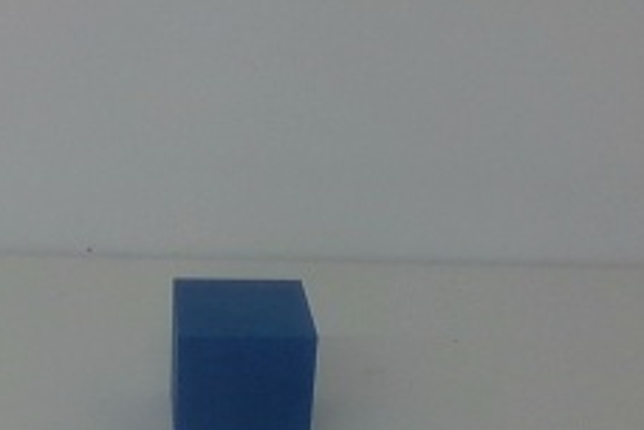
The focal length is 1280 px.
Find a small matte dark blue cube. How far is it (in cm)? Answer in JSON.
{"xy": [244, 326], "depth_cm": 47.4}
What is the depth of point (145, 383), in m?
0.541
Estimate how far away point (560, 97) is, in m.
0.617
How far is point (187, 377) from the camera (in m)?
0.471
